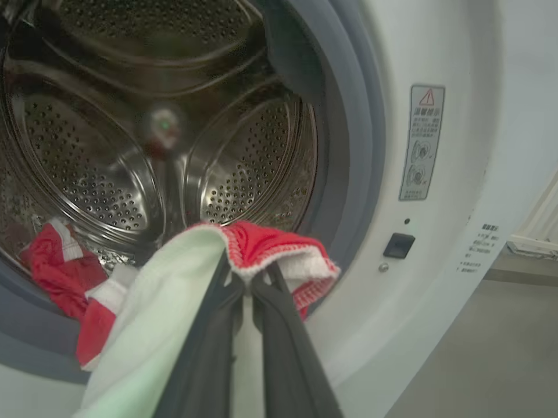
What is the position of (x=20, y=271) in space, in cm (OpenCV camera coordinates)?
(-22.7, 5.6, 22.0)

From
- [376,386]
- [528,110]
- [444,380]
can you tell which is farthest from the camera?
[444,380]

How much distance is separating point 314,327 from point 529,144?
0.217m

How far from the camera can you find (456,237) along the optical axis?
0.239 meters

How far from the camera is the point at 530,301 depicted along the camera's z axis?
4.344 feet

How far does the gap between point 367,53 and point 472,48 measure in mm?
70

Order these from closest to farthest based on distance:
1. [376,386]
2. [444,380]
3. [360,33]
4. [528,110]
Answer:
[360,33], [528,110], [376,386], [444,380]

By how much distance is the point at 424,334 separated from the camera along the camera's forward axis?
284mm

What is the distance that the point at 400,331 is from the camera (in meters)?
0.270

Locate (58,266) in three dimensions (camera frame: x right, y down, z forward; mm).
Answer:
(-206, 55, 242)

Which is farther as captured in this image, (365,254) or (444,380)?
(444,380)

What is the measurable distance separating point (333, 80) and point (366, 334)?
22.3 cm

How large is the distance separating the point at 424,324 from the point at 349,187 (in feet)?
0.547

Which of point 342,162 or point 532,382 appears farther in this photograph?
point 532,382

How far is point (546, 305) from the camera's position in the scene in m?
1.323

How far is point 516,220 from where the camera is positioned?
0.825 feet

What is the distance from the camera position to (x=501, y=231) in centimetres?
25.0

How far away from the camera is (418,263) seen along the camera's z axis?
25.4 centimetres

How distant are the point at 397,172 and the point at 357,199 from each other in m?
0.035

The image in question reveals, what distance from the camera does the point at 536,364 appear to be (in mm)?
944

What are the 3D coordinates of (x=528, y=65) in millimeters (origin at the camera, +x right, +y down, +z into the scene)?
(155, -89, 185)

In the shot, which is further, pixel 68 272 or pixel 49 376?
pixel 68 272

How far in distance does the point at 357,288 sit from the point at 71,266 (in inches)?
10.53
